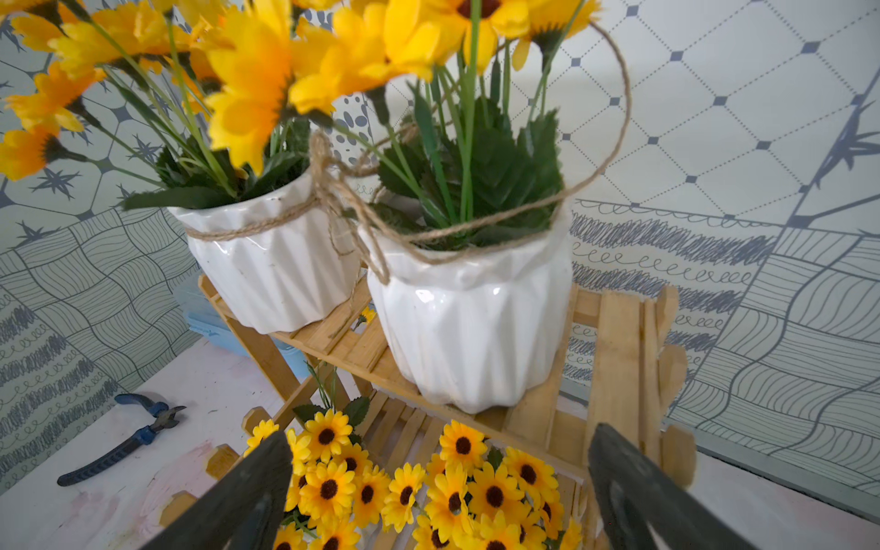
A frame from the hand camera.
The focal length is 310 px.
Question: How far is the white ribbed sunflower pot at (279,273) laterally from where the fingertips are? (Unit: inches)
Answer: 3.5 in left, roughly.

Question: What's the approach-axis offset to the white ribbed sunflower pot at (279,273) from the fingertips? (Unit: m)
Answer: Roughly 0.089 m ahead of the tips.

